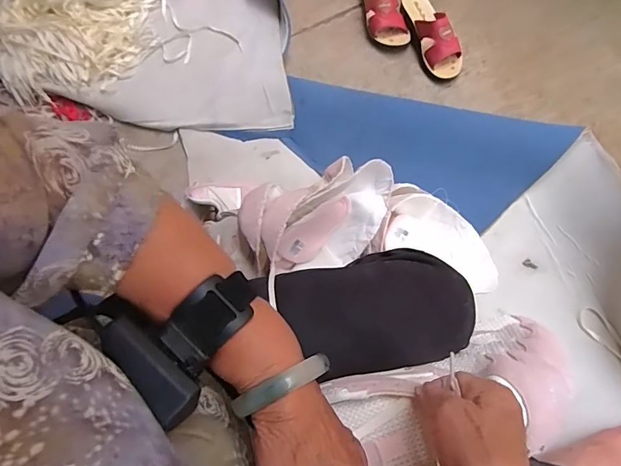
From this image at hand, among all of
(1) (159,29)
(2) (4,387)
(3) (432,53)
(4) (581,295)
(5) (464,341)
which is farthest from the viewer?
(1) (159,29)

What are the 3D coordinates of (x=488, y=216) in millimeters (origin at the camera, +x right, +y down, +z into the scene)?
(345, -32, 806)

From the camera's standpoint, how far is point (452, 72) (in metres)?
0.907

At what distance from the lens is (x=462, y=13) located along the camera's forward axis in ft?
3.180

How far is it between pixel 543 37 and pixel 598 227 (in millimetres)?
486

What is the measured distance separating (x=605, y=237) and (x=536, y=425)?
1.834 feet

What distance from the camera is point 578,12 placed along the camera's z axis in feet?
3.134

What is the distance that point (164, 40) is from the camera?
990 millimetres

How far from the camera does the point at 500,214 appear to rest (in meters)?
0.805

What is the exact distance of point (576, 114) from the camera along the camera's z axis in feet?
2.905

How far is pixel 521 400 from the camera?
0.326 metres

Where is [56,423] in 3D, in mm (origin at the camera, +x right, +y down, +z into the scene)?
(-111, 84, 201)

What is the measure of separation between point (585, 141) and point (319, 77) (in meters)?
0.557

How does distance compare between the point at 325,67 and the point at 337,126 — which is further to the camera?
the point at 325,67

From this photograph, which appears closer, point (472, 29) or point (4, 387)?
point (4, 387)

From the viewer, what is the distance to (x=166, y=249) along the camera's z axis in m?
0.268

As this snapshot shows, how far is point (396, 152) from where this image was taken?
843 millimetres

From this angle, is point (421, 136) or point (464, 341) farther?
point (421, 136)

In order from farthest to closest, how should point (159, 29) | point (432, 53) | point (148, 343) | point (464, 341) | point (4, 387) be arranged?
point (159, 29)
point (432, 53)
point (464, 341)
point (148, 343)
point (4, 387)

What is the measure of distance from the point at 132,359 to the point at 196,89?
2.561ft

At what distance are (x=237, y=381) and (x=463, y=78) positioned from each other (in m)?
0.878

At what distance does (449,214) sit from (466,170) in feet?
0.589

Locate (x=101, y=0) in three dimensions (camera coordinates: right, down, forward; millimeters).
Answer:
(-461, -519, 1000)
